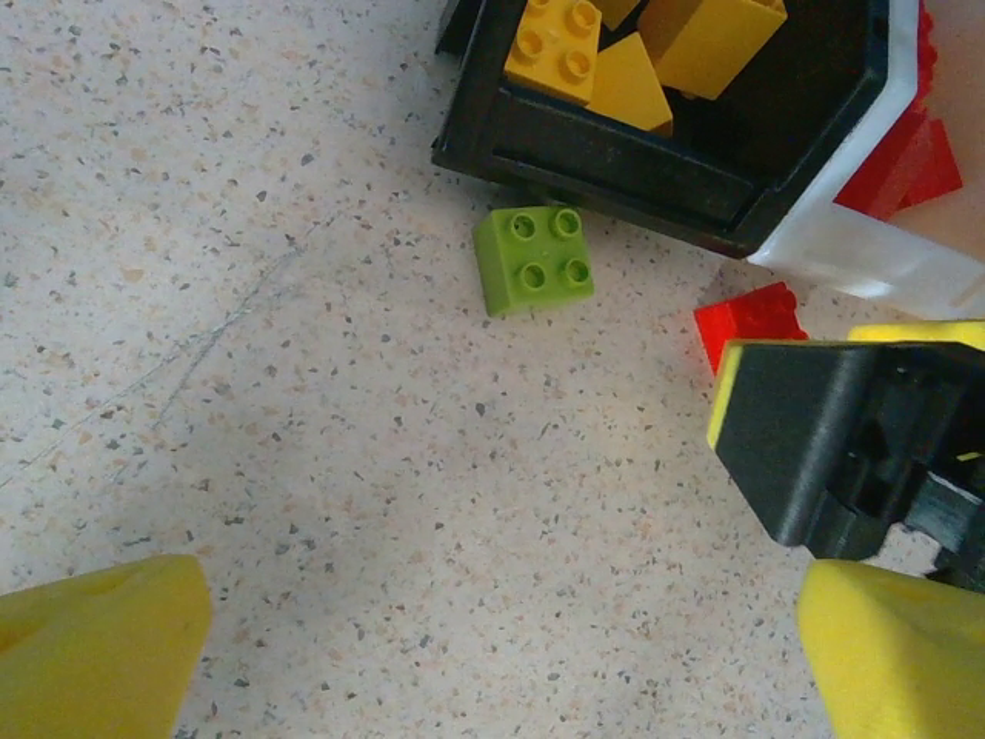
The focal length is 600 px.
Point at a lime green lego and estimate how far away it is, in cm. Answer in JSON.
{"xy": [531, 259], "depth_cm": 19.2}
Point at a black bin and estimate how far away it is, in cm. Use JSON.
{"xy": [616, 153], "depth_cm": 18.3}
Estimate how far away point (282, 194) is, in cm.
18.4
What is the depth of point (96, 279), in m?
0.163
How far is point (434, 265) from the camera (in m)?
0.200
